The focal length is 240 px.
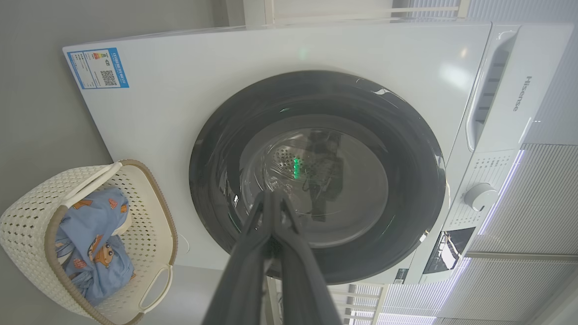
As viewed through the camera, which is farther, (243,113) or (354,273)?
(354,273)

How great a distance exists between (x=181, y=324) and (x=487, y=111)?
105.2 centimetres

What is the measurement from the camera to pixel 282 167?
51.7 centimetres

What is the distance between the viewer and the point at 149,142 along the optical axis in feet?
1.52

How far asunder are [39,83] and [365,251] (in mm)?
670

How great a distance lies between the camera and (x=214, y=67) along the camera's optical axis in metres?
0.38

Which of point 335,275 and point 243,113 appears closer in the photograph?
point 243,113

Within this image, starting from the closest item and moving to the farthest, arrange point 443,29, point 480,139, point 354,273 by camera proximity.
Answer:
1. point 443,29
2. point 480,139
3. point 354,273

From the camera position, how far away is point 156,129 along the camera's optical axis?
448 millimetres

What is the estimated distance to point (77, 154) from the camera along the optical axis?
44.2 cm

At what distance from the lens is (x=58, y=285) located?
31.5 centimetres

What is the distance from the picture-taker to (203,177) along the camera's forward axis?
0.46m

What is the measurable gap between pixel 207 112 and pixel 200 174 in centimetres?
11.6

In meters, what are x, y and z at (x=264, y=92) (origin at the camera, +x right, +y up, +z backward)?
(-0.038, 0.109, -0.381)

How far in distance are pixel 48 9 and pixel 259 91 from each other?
0.39 metres

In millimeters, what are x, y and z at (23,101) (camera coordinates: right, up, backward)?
(-412, 95, -346)

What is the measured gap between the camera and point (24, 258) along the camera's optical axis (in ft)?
1.02

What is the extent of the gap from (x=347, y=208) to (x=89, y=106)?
1.808 feet

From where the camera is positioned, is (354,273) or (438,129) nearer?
(438,129)

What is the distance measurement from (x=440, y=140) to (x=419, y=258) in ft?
0.98

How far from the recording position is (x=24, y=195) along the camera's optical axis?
35.2 centimetres

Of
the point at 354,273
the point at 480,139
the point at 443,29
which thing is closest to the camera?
the point at 443,29

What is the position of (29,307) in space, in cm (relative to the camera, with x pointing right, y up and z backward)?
(-41.6, -23.5, -36.2)
